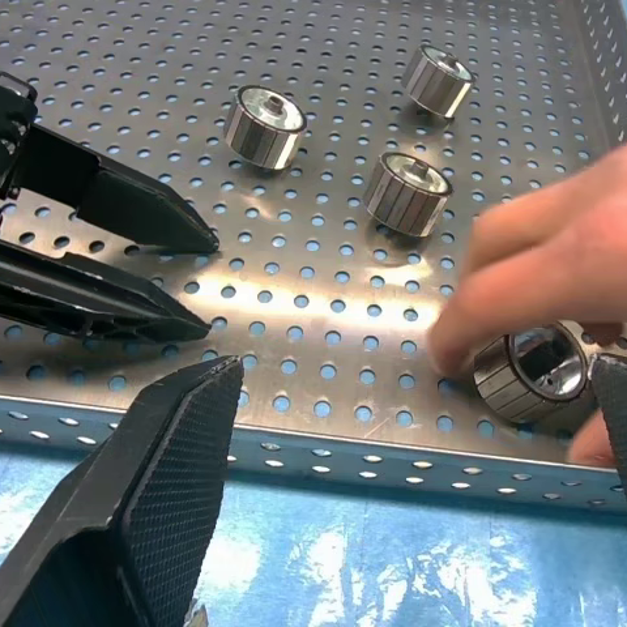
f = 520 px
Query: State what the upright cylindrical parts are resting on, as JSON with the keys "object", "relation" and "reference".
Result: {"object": "cylindrical metal parts", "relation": "on", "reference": "perforated metal tray"}
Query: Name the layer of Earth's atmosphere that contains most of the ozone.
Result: The stratosphere
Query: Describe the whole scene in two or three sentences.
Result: Several short, shiny cylindrical metal parts sit in a perforated metal tray, and a person's hand is reaching for one of them at the right. Black gripper fingers reach in from the left and the lower part of the view. Below the tray is a glossy blue surface.
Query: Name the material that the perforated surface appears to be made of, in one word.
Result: Metal
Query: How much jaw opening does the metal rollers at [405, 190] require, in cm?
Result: 3.4
